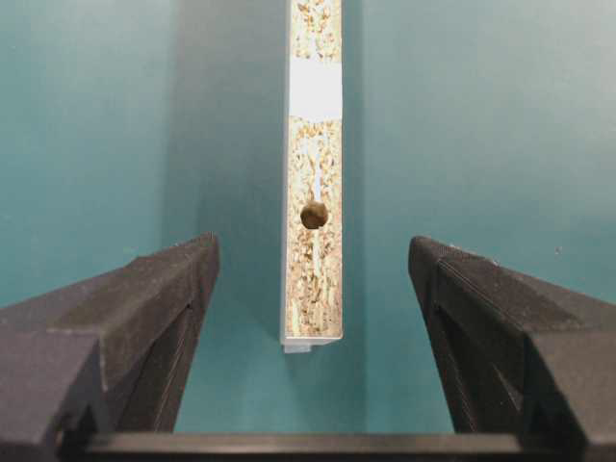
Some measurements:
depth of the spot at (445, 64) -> Around 22.9 cm.
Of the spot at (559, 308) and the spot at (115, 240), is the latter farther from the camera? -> Yes.
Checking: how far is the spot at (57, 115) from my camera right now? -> Around 21.5 cm.
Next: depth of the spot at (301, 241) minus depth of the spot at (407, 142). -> Around -6.0 cm.
